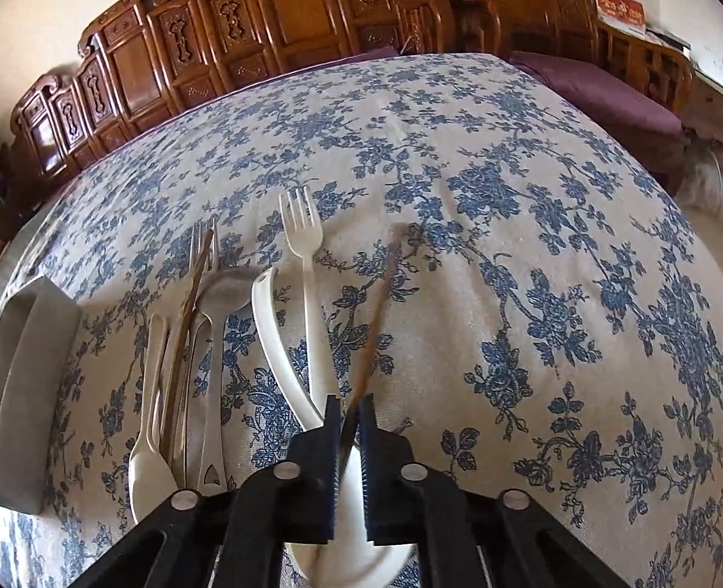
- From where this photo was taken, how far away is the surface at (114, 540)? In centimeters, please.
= 10.6
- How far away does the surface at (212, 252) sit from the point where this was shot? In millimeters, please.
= 224
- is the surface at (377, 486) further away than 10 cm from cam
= no
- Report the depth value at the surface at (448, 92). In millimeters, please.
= 343
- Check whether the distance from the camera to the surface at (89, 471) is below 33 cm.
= yes
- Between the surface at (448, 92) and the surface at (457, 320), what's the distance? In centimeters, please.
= 32.8
